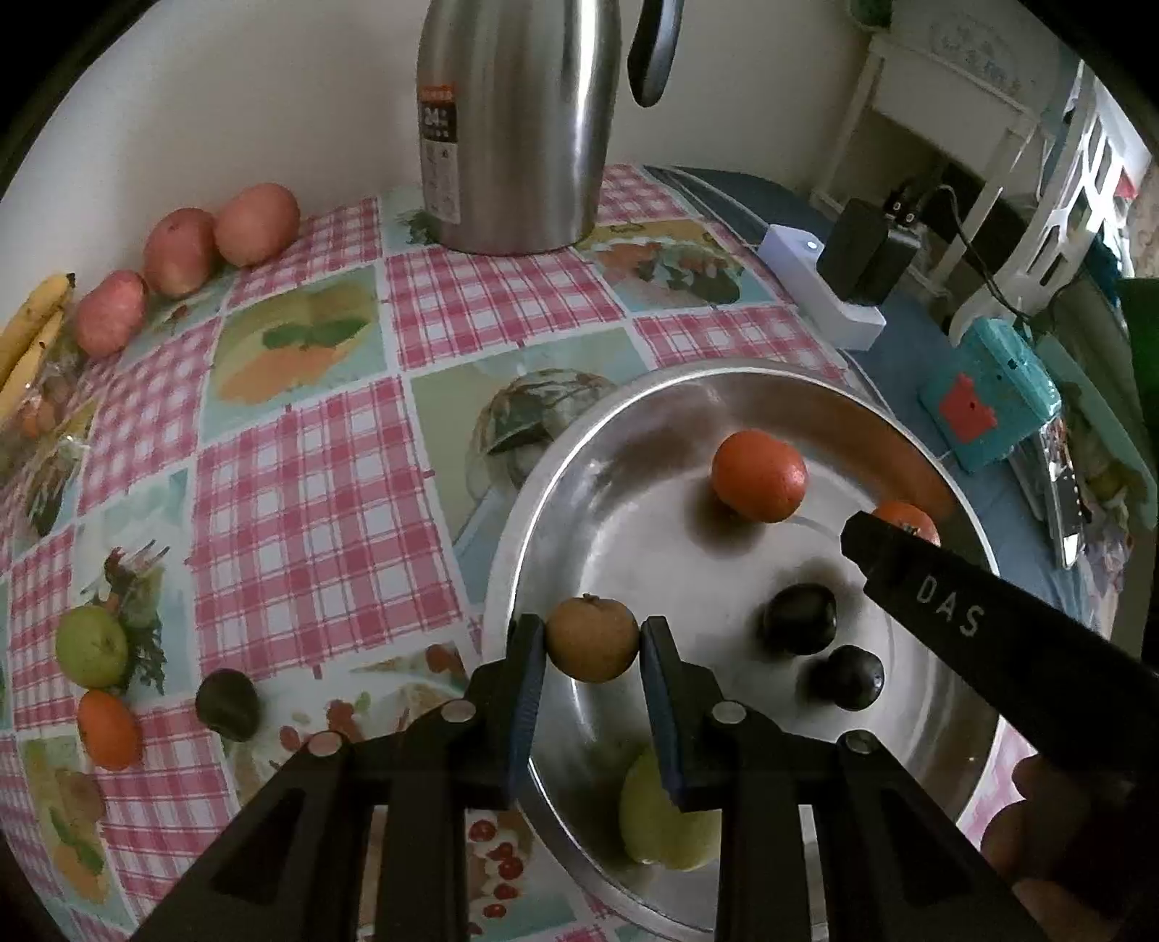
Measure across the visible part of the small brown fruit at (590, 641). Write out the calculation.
Actual size: about 2.3 cm
Opposite edges: (584, 682), (597, 597)
Apparent size = sqrt((597 - 584)^2 + (682 - 597)^2) = 86 px
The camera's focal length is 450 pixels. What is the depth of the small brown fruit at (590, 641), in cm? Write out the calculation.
Distance = focal length * actual size / apparent size = 450 * 2.3 / 86 = 12.0 cm
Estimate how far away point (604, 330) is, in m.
0.223
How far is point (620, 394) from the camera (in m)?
0.162
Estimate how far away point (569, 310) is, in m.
0.228
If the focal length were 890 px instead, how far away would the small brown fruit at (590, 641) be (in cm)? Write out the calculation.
Distance = focal length * actual size / apparent size = 890 * 2.3 / 86 = 23.8 cm
